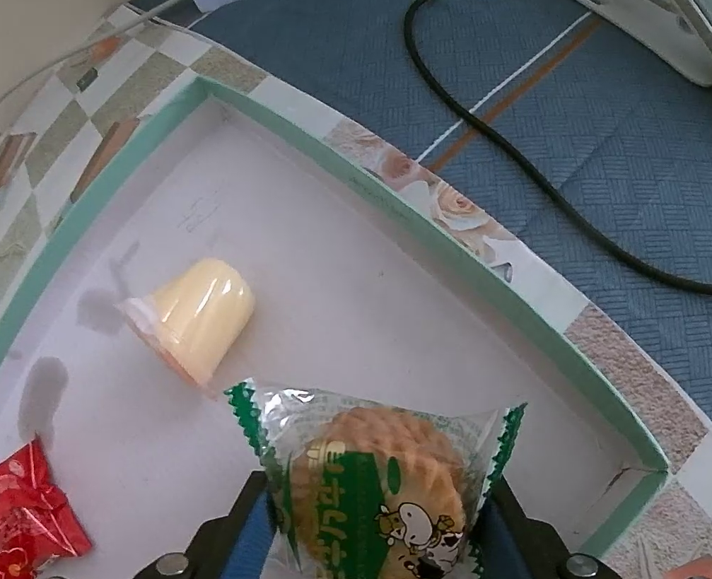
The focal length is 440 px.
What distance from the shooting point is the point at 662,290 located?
123mm

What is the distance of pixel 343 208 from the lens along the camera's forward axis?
16.2cm

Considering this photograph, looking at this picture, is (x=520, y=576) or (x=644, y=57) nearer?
(x=520, y=576)

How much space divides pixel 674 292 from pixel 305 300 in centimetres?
13.1

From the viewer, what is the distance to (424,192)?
6.15 inches

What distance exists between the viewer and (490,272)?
110mm

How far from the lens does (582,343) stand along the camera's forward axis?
124 mm

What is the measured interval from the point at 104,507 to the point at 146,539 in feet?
0.093

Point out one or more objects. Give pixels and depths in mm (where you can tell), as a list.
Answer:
- jelly cup (199, 314): 126 mm
- red snack bag (4, 526)
- green-and-clear cookie pack (386, 490)
- stand (638, 15)

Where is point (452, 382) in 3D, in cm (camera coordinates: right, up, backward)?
(3.0, -2.8, -13.0)

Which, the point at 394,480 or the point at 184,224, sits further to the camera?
the point at 184,224

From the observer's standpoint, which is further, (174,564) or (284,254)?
(284,254)

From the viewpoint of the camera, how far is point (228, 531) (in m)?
0.080

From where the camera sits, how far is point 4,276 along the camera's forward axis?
8.99 inches

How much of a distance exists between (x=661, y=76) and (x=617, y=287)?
12.1 cm

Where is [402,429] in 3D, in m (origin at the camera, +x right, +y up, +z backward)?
(0.011, -0.034, -0.102)

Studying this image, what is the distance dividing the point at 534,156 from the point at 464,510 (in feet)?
0.420

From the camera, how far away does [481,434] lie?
9.9cm
